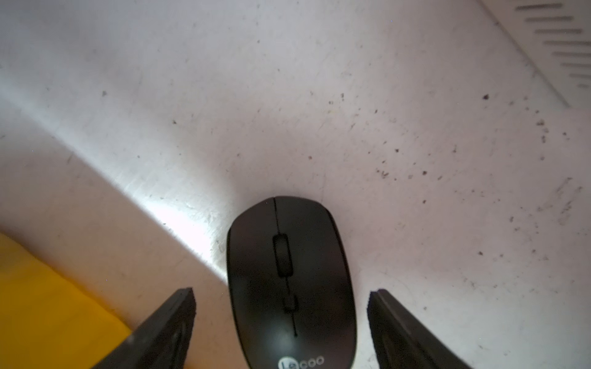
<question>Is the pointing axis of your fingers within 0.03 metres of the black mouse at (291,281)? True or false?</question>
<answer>true</answer>
